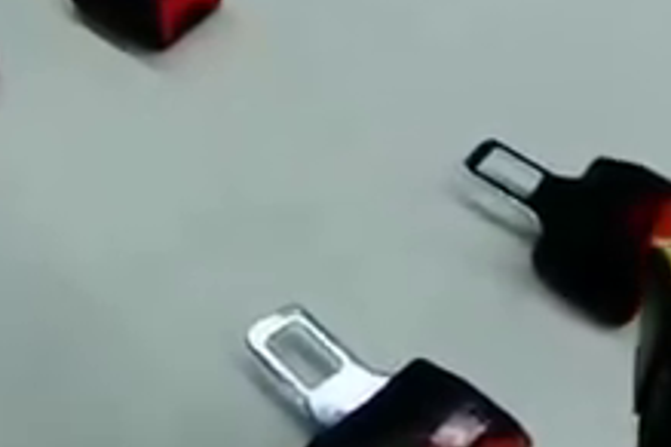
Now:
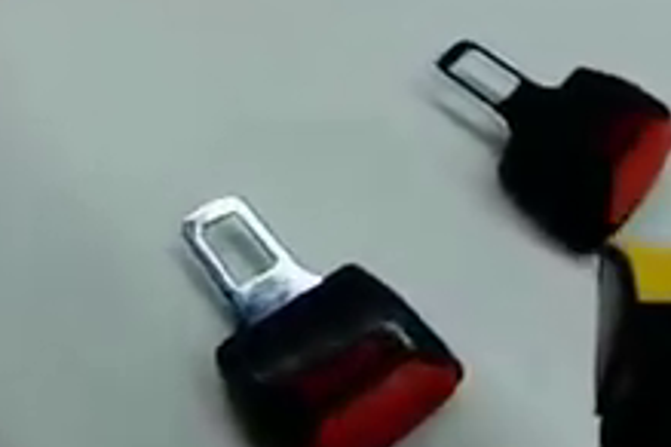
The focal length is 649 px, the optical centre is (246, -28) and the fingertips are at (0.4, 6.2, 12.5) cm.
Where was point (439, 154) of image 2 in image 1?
[474, 249]
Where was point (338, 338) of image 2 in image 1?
[421, 430]
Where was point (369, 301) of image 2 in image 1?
[442, 392]
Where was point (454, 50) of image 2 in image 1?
[480, 150]
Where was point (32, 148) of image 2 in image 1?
[69, 263]
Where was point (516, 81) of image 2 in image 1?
[539, 175]
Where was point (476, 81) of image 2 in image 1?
[503, 177]
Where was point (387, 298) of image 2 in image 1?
[458, 387]
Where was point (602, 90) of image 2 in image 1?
[621, 176]
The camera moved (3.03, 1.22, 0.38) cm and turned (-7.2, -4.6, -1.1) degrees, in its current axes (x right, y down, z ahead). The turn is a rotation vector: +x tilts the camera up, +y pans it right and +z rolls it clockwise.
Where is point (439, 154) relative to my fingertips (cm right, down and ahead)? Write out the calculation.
In image 1: (474, 249)
Lens distortion: too large to triangulate
Estimated depth ~ 20.1 cm
Right of the camera ~ 6.4 cm
Down from the camera ~ 6.0 cm
From the fingertips = (right, down, depth) - fingertips = (6.4, 6.0, 20.1) - (0.4, 6.2, 12.5) = (6.0, -0.2, 7.6) cm
Between the fingers? no
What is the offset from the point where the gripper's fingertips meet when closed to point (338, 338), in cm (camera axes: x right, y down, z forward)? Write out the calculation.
In image 1: (421, 430)
Lens distortion: too large to triangulate
Estimated depth ~ 13.2 cm
Right of the camera ~ 2.1 cm
Down from the camera ~ 8.5 cm
From the fingertips = (right, down, depth) - fingertips = (2.1, 8.5, 13.2) - (0.4, 6.2, 12.5) = (1.7, 2.3, 0.7) cm
Between the fingers? no
